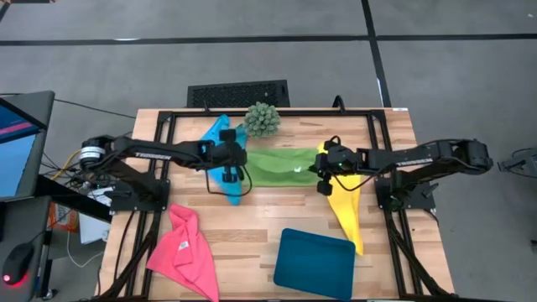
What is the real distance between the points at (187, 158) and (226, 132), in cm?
20.0
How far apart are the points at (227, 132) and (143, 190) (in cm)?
33.8
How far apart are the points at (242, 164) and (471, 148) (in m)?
0.640
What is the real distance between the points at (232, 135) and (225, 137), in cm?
3.0
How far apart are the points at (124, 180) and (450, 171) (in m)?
0.963
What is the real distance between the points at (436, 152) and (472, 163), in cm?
8.7
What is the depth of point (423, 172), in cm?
82.3
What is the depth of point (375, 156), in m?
0.795
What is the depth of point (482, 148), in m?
0.680
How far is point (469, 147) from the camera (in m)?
0.695
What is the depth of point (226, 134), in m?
0.907
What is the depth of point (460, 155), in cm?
71.6
